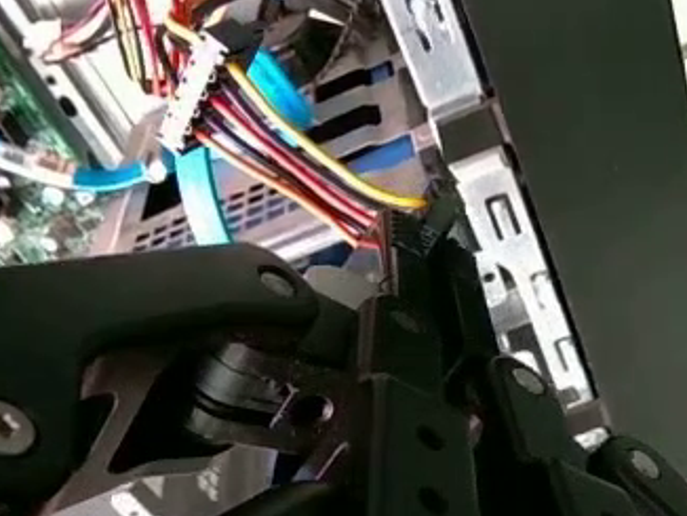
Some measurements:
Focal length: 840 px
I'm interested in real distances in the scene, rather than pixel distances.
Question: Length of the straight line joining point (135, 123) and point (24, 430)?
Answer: It comes to 11.2 inches.

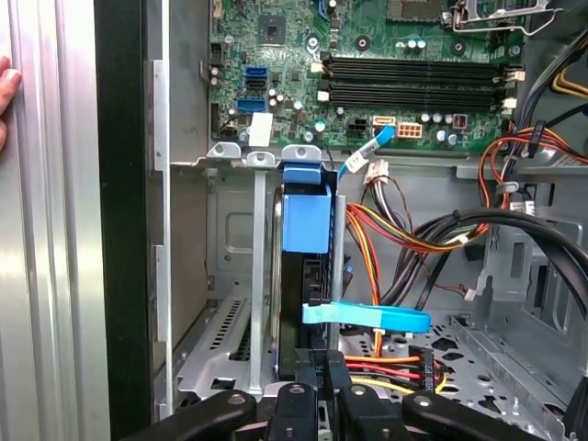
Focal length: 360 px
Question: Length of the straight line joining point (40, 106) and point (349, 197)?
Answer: It comes to 11.0 inches.

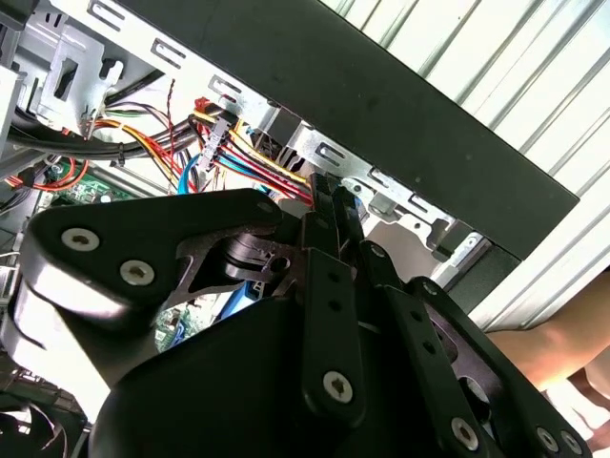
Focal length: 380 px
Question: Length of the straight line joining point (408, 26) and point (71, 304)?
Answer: It comes to 11.7 inches.

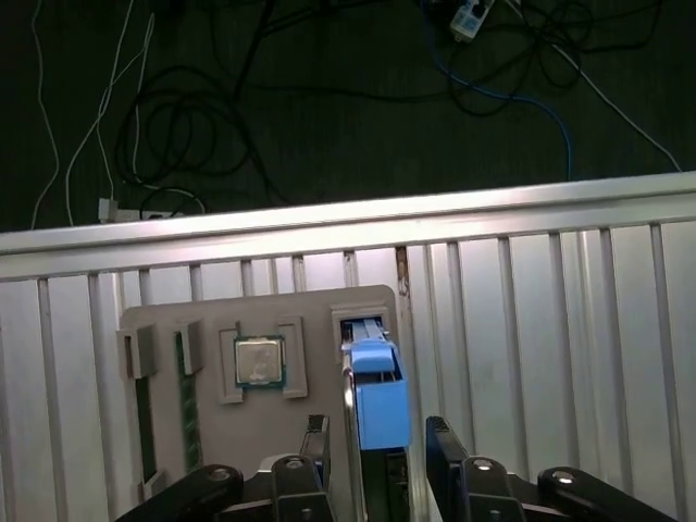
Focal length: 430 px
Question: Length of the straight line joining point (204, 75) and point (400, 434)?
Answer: It comes to 48.5 inches.

